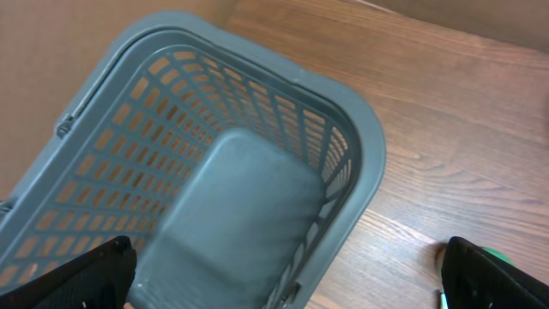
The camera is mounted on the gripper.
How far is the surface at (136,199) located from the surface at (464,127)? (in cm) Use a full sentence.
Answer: The real-world distance between the surface at (136,199) and the surface at (464,127) is approximately 55.4 cm.
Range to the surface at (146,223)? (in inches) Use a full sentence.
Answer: Measured from the camera, the surface at (146,223) is 18.4 in away.
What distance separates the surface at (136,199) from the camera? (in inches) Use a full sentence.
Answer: Relative to the camera, the surface at (136,199) sits at a depth of 16.8 in.
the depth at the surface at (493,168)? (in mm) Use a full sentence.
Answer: Relative to the camera, the surface at (493,168) sits at a depth of 452 mm.
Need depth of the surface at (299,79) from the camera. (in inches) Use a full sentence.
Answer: The surface at (299,79) sits 9.8 in from the camera.
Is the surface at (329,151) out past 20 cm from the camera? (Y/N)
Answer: Y.
